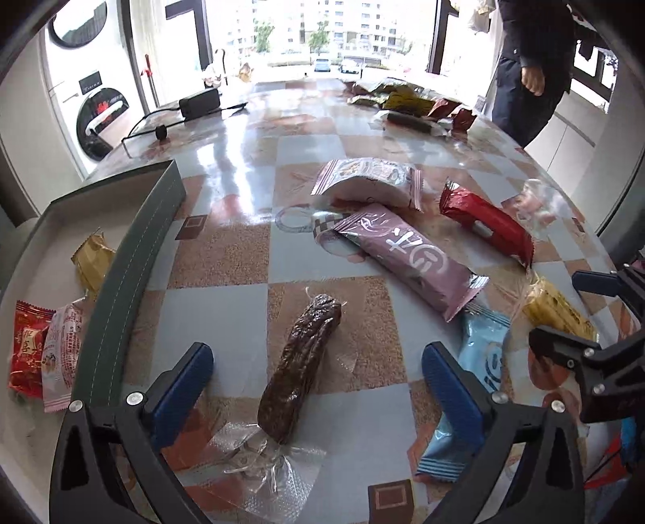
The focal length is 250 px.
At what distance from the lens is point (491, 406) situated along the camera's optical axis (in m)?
0.057

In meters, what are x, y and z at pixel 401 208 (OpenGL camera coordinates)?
(0.063, 0.050, -0.172)

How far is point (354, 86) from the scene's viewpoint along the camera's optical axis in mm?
358

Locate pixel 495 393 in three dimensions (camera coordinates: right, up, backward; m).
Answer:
(0.063, -0.042, -0.063)

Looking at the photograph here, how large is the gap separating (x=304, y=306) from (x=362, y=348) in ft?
0.119

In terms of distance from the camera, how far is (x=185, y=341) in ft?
0.377

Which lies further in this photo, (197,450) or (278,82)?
(278,82)

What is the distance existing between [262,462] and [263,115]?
37.3 cm

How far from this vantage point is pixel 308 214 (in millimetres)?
167

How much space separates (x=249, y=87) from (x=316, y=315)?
0.565m

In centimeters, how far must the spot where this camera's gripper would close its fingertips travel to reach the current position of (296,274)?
3.8

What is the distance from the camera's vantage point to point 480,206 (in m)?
0.150

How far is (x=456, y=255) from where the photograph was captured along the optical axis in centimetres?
14.7

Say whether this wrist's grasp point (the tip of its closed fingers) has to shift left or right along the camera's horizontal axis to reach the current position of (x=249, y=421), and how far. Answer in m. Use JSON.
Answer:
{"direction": "left", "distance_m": 0.030}

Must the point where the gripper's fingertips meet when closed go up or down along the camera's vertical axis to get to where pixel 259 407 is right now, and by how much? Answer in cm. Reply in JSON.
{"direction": "down", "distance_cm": 2.1}

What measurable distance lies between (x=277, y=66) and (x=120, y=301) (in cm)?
232.5

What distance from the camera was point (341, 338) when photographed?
118 mm

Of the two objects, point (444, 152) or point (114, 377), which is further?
point (444, 152)

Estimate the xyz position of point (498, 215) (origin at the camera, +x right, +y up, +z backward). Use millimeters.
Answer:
(136, 45, -146)

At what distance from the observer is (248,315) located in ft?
0.409

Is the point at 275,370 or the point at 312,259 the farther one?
the point at 312,259

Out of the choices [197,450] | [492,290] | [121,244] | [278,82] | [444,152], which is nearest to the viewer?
[197,450]

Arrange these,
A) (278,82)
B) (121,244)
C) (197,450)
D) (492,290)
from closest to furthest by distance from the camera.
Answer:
(197,450)
(121,244)
(492,290)
(278,82)

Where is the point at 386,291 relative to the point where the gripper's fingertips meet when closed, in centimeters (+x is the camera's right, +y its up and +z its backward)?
(3.9, 2.6, -0.2)

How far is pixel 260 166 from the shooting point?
8.13 inches

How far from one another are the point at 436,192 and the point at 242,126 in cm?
25.0

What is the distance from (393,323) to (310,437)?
0.228 ft
